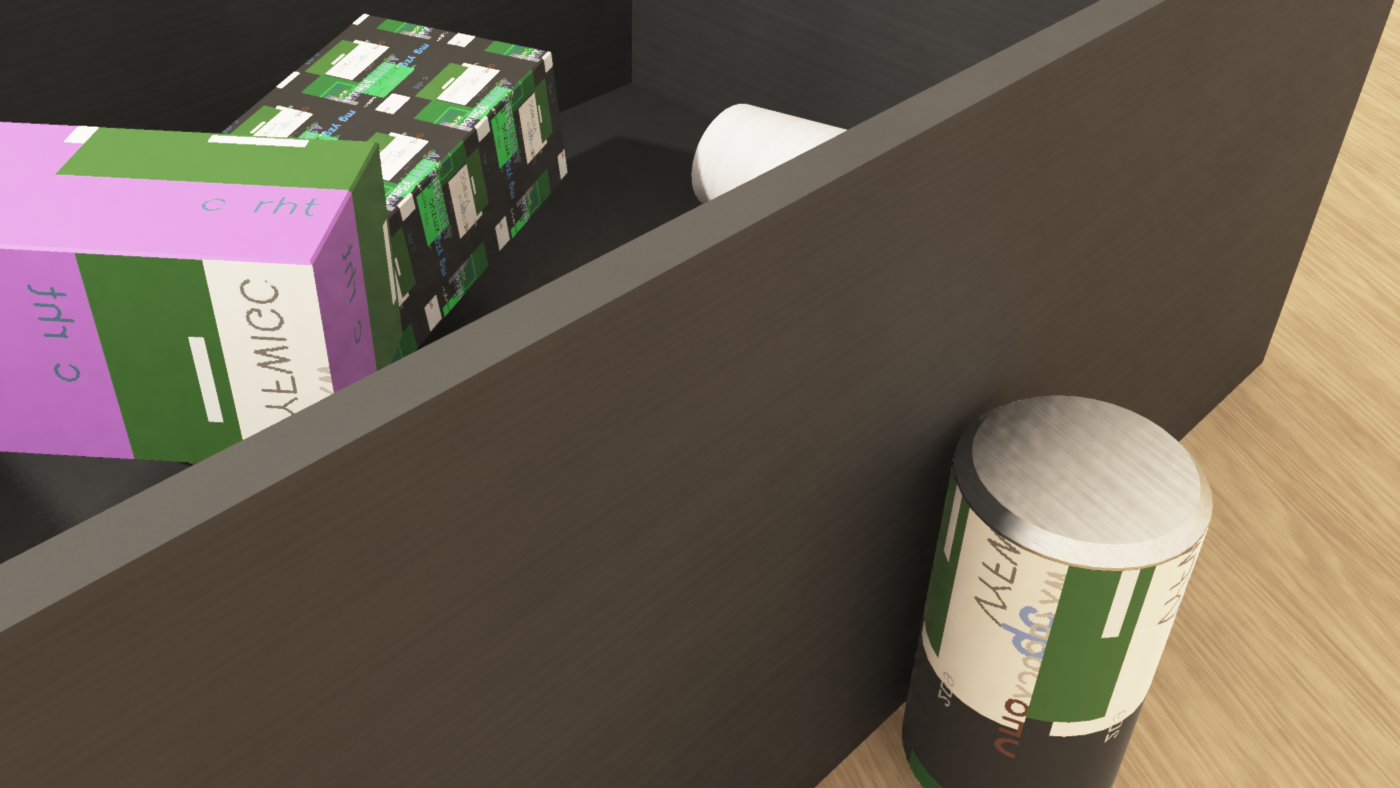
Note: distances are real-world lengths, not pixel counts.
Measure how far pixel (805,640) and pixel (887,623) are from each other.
About 5 cm
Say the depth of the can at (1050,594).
About 33 cm
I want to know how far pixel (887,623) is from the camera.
About 39 cm
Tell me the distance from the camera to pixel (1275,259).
About 53 cm
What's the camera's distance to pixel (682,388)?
About 25 cm
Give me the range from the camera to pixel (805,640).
About 35 cm
